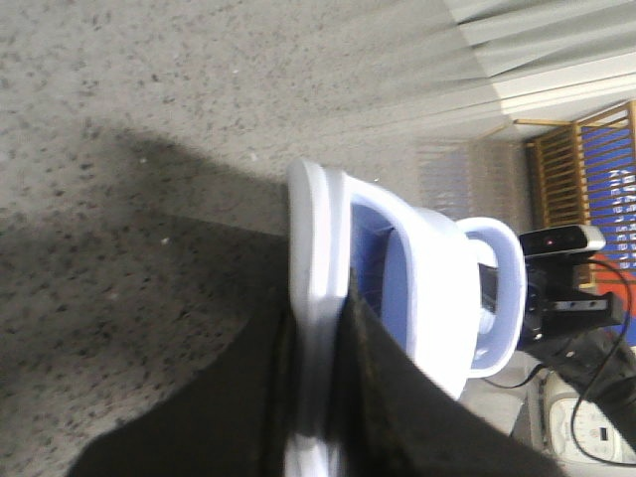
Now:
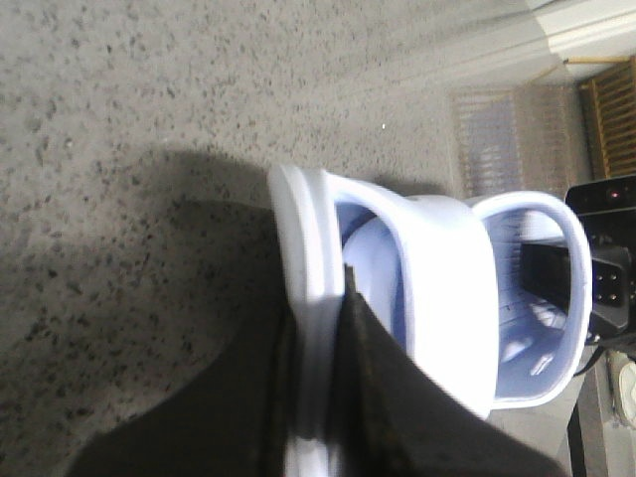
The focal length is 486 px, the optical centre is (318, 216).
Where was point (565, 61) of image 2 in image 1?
[515, 121]
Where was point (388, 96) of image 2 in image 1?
[370, 144]
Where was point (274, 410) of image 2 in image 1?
on the gripper
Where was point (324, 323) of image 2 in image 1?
moved
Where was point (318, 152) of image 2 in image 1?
hidden
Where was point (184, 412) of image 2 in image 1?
on the gripper
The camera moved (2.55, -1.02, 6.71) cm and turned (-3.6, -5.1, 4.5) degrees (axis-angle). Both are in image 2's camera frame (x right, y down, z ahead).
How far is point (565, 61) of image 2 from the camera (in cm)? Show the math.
Same point in image 1: (515, 121)
Lens distortion: small
Corrected for the turn = (515, 121) rotated by (3.6, 5.1, -4.5) degrees = (561, 66)
Disparity in y = 66 - 61 = 5 px, too small to triangulate
Depth by eye ~ 116.5 cm
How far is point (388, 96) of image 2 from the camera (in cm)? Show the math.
Same point in image 1: (370, 144)
Lens distortion: small
Corrected for the turn = (370, 144) rotated by (3.6, 5.1, -4.5) degrees = (408, 106)
Disparity in x = 408 - 388 = 20 px
Pixels from centre = 408 - 318 = 90 px
Depth = (focal length * move right - pixels from centre * move ahead) / disparity = (486 * 2.55 - 90 * 6.71) / 20 = (1239.3 - 603.9) / 20 = 635.4 / 20 = 31.8 cm
